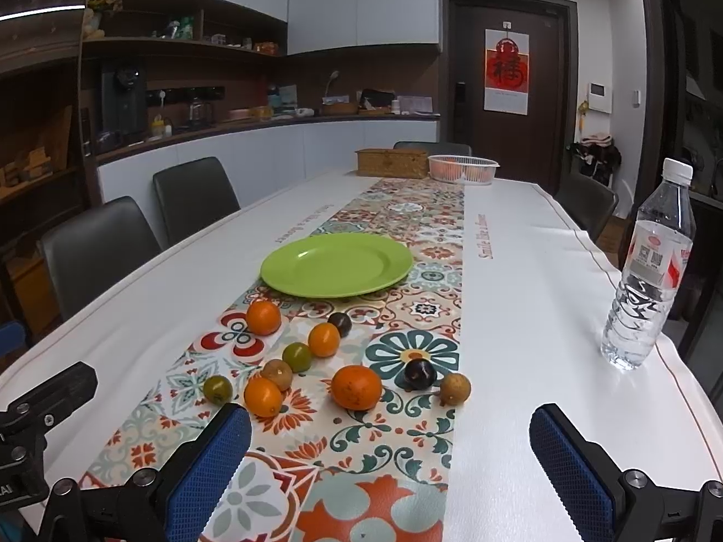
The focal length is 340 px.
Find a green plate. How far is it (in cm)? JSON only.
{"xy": [338, 264], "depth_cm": 49.6}
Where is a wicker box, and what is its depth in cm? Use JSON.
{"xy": [375, 162], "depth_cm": 115.3}
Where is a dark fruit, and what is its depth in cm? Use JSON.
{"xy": [341, 320], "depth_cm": 34.5}
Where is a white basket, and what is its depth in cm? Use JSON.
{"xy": [451, 169], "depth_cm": 106.3}
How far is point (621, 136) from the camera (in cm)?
162.5
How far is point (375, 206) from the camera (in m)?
0.806
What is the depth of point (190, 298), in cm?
41.9
